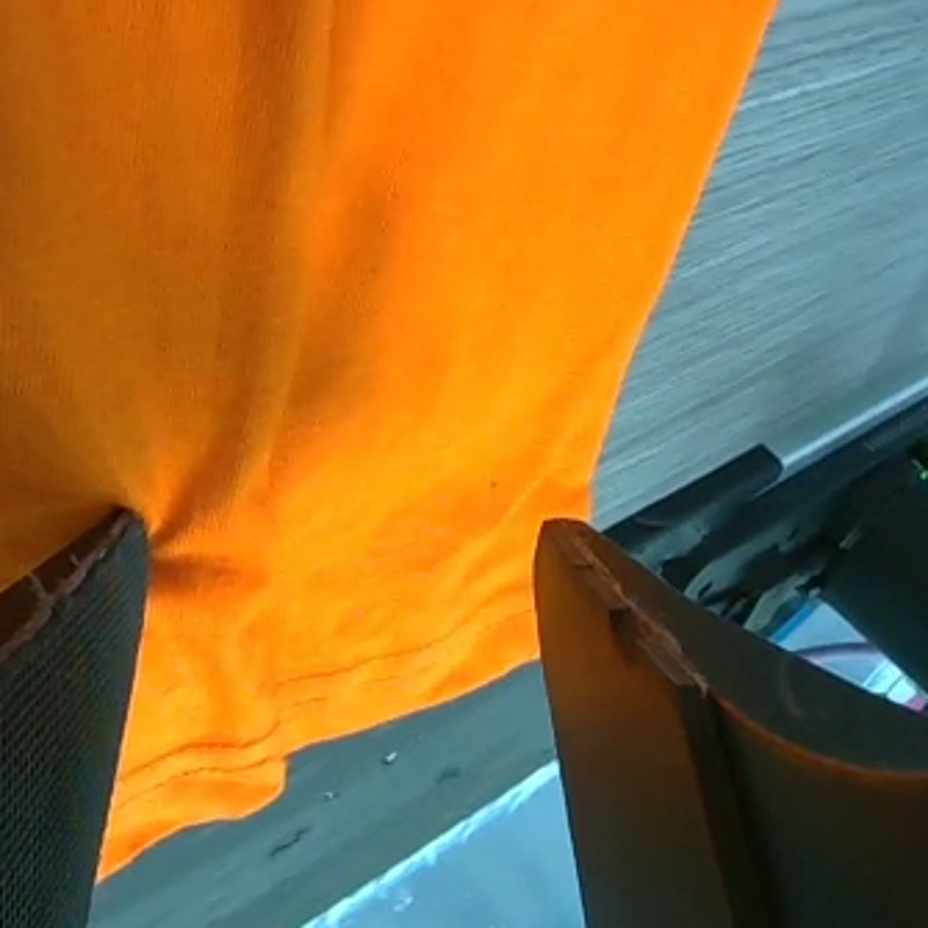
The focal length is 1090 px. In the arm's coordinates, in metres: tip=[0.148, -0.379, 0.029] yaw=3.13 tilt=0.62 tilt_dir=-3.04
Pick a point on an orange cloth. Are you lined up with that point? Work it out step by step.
Orange cloth: at (117, 139)
Where the gripper would land, going straight down: (294, 470)
Gap right in the picture ≈ -0.016 m
Gap up in the picture ≈ 0.061 m
Picture right, in the arm's axes = (cos(yaw), sin(yaw)) = (cos(3.13), sin(3.13)) = (-1.000, 0.012)
Picture up, in the arm's axes = (-sin(yaw), cos(yaw)) = (-0.012, -1.000)
Move = gap right × picture right + gap up × picture up = -0.016 × (-1.000, 0.012) + 0.061 × (-0.012, -1.000) = (0.015, -0.061) m
New position = tip + move = (0.148, -0.379) + (0.015, -0.061) = (0.163, -0.440) m
Length of the move = √(0.015² + (-0.061)²) = 0.063 m
Lined up (within 0.02 m)? 0.063 ≥ 0.02, so no
